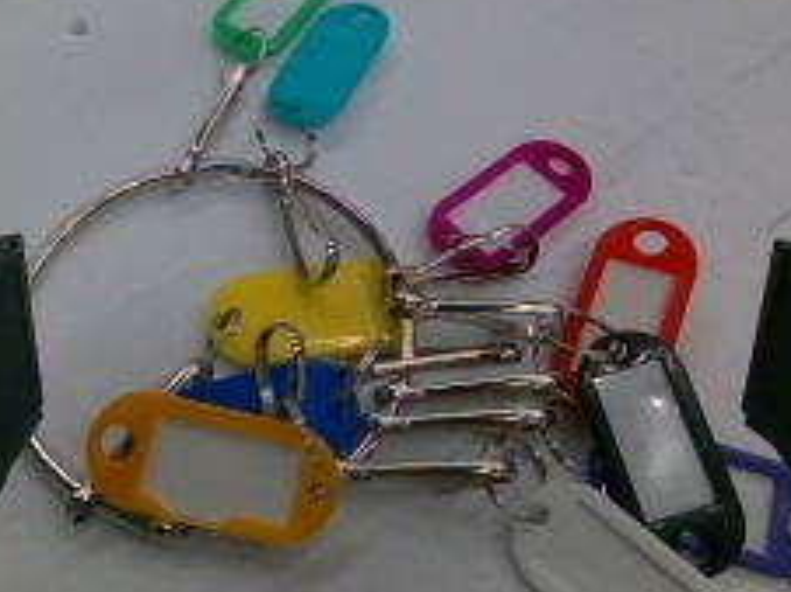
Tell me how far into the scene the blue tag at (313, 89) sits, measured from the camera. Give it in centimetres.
19.8 centimetres, roughly.
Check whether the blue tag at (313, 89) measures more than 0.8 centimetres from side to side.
yes
